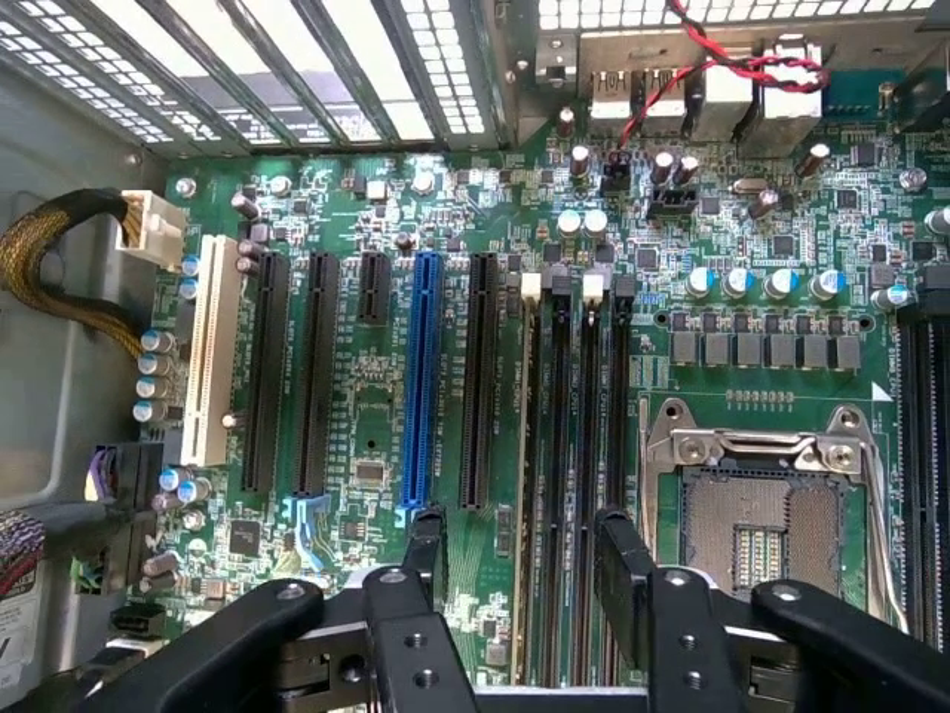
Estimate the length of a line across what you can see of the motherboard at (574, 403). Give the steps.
Physical size ≈ 26.7 cm
Edges: (143, 411), (900, 398)
Size in the image = √((900 - 143)² + (411 - 398)²) = 757 px
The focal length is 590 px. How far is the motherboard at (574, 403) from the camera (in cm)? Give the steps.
Depth = focal length · physical size / size in the image = 590 · 26.7 / 757 = 20.8 cm
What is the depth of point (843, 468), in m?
0.185
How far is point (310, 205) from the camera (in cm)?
22.8
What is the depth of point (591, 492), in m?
0.198
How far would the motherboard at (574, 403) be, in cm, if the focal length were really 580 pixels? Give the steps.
Depth = focal length · physical size / size in the image = 580 · 26.7 / 757 = 20.5 cm
